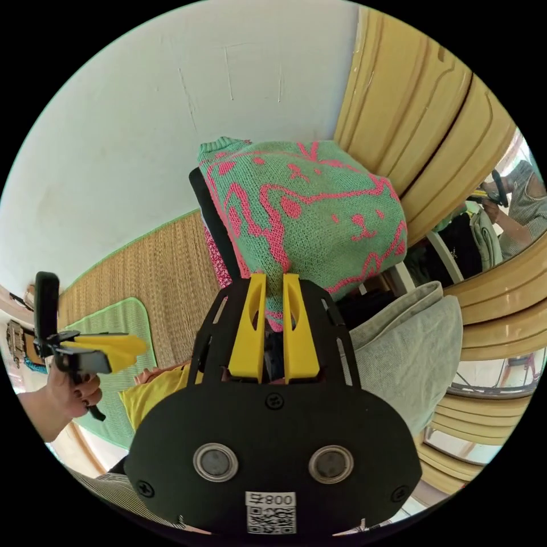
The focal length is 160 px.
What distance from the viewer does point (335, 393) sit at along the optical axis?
0.153 ft

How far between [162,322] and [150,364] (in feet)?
0.857

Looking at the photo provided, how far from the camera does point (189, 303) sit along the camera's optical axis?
29.85 inches

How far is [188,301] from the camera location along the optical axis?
762 millimetres

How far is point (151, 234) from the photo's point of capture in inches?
33.98

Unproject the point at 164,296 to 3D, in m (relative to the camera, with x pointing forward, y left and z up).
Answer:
(0.763, 0.624, -0.101)

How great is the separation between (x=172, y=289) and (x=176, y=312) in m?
0.134

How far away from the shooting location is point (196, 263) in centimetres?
81.6

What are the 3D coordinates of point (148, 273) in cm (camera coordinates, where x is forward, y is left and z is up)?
(79.8, 78.5, 2.9)

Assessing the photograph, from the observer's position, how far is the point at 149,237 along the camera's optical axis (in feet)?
2.849

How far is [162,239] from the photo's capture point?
0.863m

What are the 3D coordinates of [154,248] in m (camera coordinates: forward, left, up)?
(0.846, 0.784, 0.196)

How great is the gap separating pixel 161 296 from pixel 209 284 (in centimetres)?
31.6

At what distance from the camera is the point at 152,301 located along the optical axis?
0.753m

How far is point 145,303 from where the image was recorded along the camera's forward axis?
74.8 centimetres
